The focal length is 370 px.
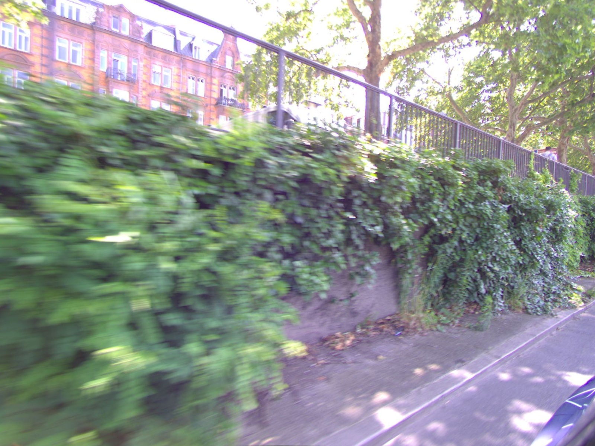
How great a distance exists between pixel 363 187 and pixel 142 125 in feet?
6.81

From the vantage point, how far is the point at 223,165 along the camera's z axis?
8.89 feet

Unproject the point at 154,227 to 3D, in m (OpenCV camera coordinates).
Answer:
(-0.78, 0.02, 1.98)

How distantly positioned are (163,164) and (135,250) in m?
0.54

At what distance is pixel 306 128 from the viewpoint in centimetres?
325

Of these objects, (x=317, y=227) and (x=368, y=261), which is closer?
(x=317, y=227)

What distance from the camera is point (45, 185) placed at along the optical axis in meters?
1.76

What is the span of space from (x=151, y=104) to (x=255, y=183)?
0.86m

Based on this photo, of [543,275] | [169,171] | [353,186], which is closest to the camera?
[169,171]

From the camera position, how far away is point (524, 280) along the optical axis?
6194mm

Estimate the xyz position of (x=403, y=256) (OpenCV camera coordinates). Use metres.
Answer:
(1.35, 0.41, 4.79)

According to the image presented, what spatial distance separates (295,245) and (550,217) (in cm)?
659

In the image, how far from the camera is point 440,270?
16.7 feet

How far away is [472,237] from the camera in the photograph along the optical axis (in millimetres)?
5326

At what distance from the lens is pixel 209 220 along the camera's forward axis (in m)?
2.58

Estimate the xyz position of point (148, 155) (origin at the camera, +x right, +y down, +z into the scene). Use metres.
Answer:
(-0.94, -0.41, 2.27)

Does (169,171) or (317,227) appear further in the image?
(317,227)

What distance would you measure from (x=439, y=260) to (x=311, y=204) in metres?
3.05

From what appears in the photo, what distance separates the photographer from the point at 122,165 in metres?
2.28

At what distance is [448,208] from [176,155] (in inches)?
143

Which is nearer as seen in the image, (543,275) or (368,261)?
(368,261)

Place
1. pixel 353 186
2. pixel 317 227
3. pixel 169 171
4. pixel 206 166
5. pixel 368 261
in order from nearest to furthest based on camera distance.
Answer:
pixel 169 171 → pixel 206 166 → pixel 317 227 → pixel 353 186 → pixel 368 261

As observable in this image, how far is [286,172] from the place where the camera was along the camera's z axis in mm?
2946
